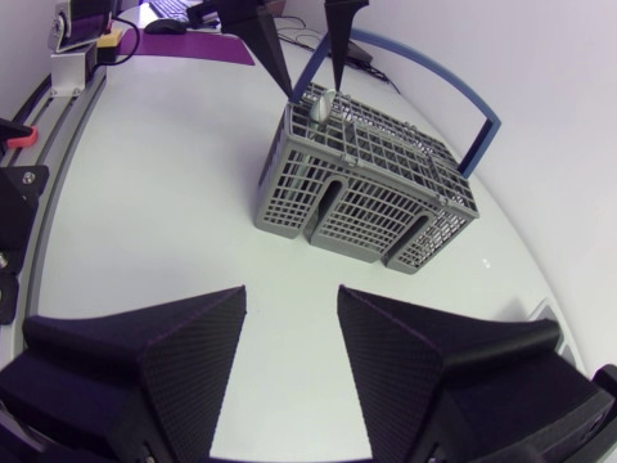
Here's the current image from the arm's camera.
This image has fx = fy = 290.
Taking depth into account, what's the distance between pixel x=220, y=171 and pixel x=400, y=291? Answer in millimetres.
259 mm
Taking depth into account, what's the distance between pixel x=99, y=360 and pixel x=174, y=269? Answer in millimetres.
210 mm
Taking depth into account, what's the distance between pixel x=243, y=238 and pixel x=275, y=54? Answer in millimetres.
178 mm
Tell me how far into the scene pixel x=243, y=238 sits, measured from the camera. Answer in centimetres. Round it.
29 cm
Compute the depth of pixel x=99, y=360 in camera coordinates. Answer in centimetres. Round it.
4 cm
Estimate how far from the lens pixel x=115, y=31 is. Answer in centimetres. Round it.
40 cm
